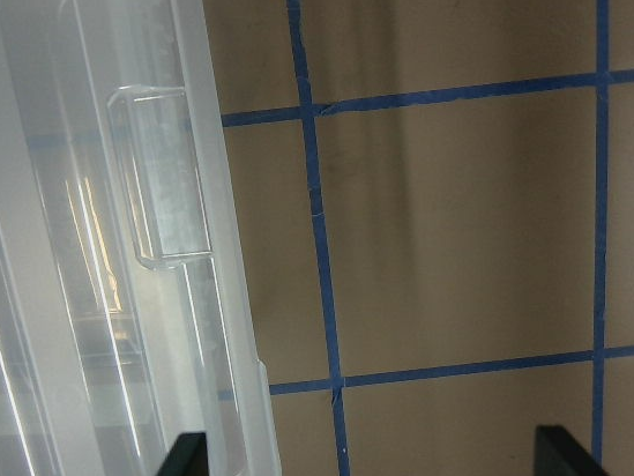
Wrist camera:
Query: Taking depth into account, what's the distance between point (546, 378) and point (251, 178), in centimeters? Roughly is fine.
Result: 32 cm
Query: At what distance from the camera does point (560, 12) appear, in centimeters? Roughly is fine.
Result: 42 cm
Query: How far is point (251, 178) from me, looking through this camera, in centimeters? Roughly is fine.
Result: 44 cm
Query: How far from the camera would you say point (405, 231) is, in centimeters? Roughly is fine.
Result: 45 cm
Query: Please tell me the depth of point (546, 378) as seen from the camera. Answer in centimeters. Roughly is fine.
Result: 48 cm
